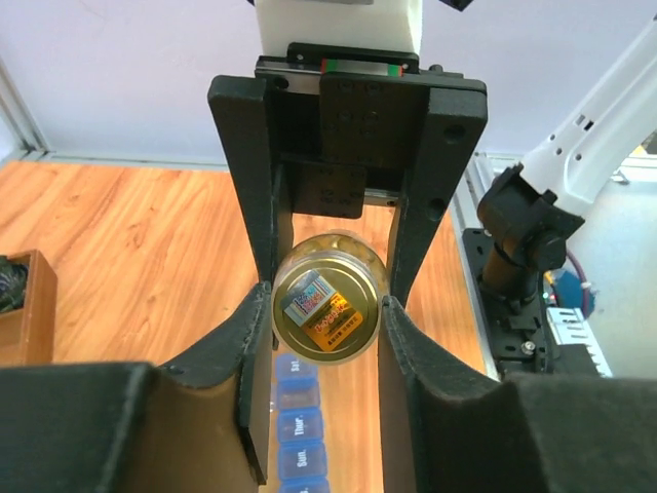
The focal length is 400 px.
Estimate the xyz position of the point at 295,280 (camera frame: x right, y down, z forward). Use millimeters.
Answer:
(-14, 11, 142)

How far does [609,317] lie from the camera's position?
45.8 centimetres

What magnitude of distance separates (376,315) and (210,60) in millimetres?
608

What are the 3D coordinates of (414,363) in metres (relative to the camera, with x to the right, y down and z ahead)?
(0.016, 0.023, 0.082)

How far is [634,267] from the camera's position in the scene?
51.9 centimetres

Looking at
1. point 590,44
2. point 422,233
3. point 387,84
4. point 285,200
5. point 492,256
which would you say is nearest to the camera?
point 387,84

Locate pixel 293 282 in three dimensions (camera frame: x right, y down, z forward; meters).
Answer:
(-0.015, 0.012, 0.142)

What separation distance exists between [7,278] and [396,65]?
1.462 feet

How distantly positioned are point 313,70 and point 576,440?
0.485 feet

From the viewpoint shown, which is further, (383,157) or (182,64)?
(182,64)

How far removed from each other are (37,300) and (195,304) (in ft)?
0.506

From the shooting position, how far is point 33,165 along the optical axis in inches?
25.28

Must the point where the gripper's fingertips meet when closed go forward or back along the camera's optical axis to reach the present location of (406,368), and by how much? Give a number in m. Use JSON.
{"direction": "back", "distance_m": 0.067}

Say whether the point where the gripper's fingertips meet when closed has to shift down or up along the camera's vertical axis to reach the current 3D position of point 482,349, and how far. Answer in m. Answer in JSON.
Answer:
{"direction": "down", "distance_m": 0.088}

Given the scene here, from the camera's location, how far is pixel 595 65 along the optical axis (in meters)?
0.598

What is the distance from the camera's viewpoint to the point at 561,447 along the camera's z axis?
30mm

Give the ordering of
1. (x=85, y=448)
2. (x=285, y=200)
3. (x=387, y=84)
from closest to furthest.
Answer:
(x=85, y=448) → (x=387, y=84) → (x=285, y=200)

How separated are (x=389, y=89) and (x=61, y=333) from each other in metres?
0.443

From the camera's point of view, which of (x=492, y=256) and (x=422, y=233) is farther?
(x=492, y=256)

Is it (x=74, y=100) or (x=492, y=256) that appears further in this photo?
(x=74, y=100)

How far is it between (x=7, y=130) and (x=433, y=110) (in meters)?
0.825

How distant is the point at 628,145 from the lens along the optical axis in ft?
1.085

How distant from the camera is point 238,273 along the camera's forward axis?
0.491 metres

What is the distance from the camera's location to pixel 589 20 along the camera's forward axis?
0.555 metres

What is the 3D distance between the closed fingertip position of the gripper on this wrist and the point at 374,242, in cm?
39.1

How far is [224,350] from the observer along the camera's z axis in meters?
0.086

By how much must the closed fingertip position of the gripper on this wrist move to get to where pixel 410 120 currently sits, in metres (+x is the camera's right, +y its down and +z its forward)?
(0.030, -0.069, 0.007)
